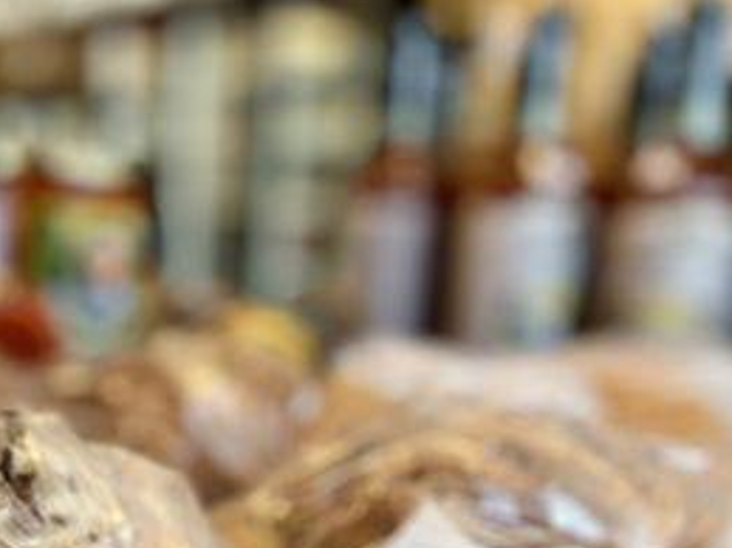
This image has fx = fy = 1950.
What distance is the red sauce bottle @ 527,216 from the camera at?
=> 110.5 cm
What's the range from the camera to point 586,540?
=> 66.9 cm
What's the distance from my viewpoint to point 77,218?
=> 108.9 cm
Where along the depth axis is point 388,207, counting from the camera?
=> 116.2 cm
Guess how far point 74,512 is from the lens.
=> 59.6 cm
